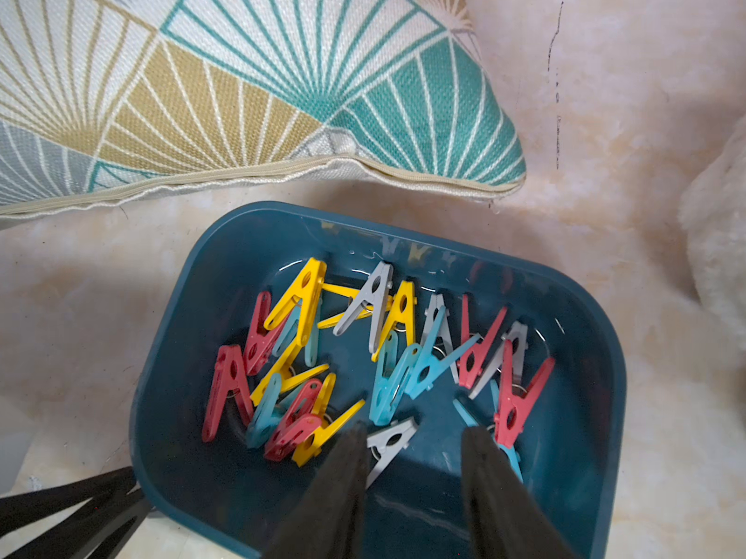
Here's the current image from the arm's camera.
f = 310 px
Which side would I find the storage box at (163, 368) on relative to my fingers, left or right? left
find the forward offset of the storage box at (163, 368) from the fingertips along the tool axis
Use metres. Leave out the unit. 0.079
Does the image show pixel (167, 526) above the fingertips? no
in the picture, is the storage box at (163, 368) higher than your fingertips yes
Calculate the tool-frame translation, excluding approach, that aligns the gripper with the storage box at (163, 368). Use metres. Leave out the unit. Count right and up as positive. [-0.147, -0.041]
